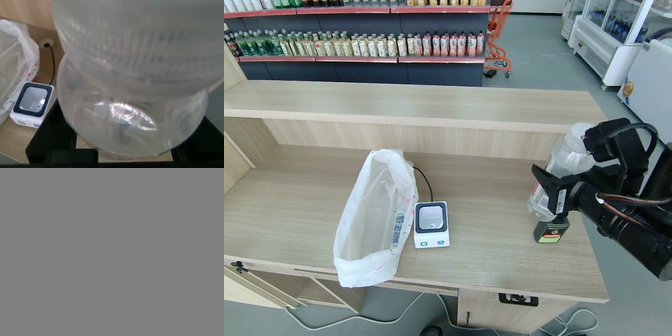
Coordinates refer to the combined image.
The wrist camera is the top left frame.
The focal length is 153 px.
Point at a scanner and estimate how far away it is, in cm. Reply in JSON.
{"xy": [32, 105], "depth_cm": 43.0}
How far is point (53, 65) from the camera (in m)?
0.57
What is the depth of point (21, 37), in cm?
48.3
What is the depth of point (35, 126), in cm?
43.1
